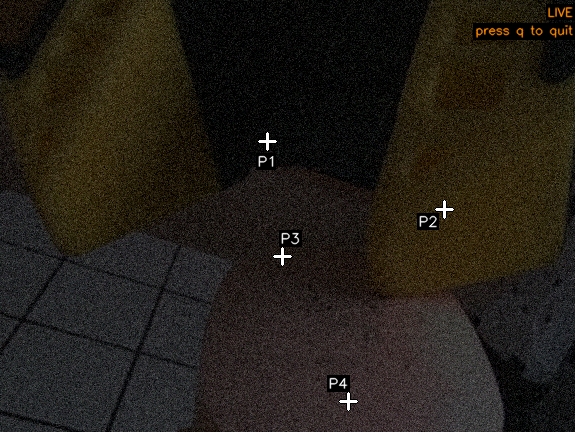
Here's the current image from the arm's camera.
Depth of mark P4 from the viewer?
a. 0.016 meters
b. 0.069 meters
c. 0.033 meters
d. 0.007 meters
b. 0.069 meters
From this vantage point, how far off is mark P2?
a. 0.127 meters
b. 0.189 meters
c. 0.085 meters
c. 0.085 meters
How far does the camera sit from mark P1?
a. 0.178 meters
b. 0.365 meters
a. 0.178 meters
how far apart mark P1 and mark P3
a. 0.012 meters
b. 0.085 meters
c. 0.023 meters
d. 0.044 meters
b. 0.085 meters
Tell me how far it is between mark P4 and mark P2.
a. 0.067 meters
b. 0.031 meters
b. 0.031 meters
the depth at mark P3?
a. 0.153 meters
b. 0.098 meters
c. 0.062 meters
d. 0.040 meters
b. 0.098 meters
